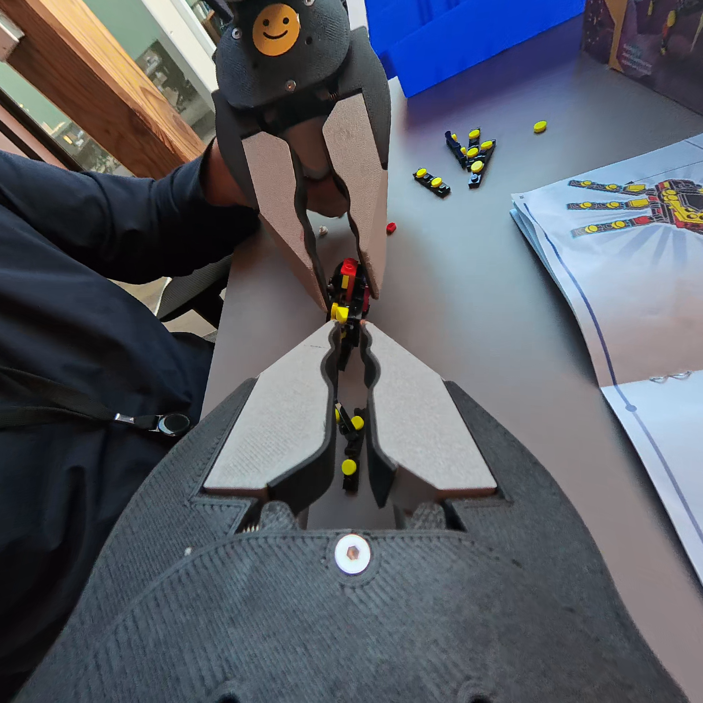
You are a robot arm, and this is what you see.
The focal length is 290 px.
Q: I want to know how far the black leg strip at [350, 445] is from the camera. A rough figure will do.
A: 17 centimeters
Q: Compare the depth of the spot at pixel [433, 425] and the spot at pixel [71, 223]; which is closer to the camera?
A: The spot at pixel [433, 425]
Q: Between the spot at pixel [500, 268] and the spot at pixel [137, 99], which is nearer the lens?
A: The spot at pixel [500, 268]
Q: Report the depth value at the spot at pixel [601, 177]. A rough figure will do.
A: 17 centimeters
Q: Is it the spot at pixel [34, 36] or the spot at pixel [132, 189] that's farther from the camera?
A: The spot at pixel [34, 36]
